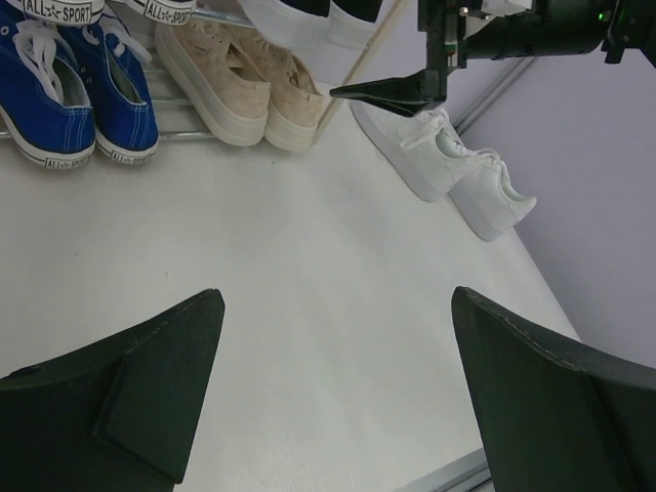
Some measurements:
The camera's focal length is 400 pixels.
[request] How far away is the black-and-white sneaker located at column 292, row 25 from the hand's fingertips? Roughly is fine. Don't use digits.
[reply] Three hundred forty millimetres
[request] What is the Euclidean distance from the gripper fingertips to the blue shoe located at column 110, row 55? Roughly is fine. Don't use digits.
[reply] Four hundred twenty-one millimetres
